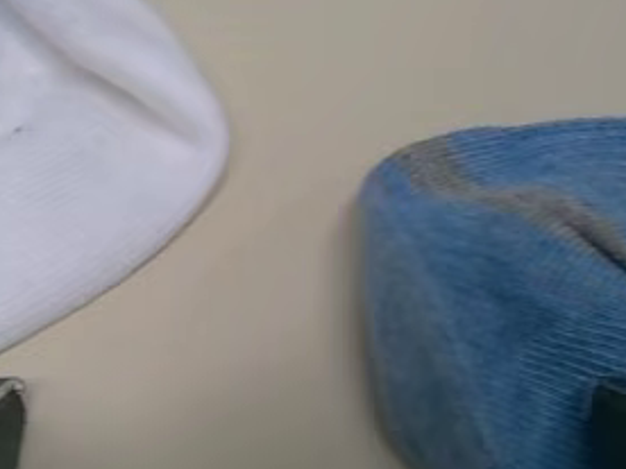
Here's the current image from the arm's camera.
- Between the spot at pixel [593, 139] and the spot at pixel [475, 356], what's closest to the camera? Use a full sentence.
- Comparing the spot at pixel [593, 139] and the spot at pixel [475, 356], the smaller distance from the camera belongs to the spot at pixel [475, 356].
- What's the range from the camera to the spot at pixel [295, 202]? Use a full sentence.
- The spot at pixel [295, 202] has a depth from the camera of 13.3 centimetres.
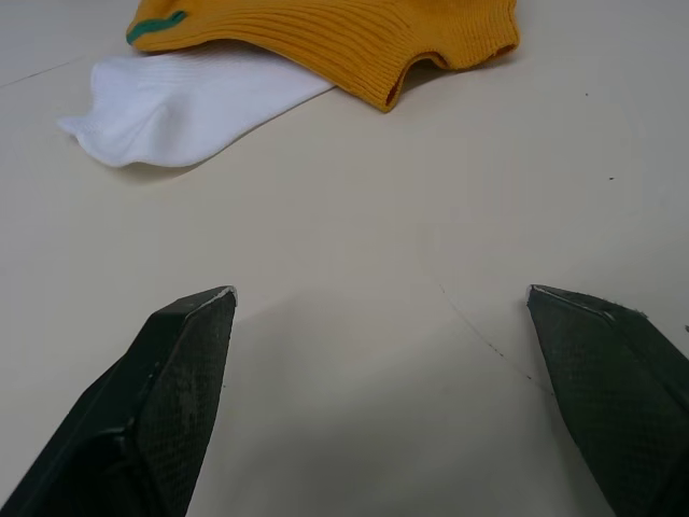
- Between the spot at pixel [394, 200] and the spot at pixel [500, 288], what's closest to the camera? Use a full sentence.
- Comparing the spot at pixel [394, 200] and the spot at pixel [500, 288], the smaller distance from the camera belongs to the spot at pixel [500, 288].
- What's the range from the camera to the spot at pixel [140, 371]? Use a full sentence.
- The spot at pixel [140, 371] has a depth from the camera of 6.2 centimetres.
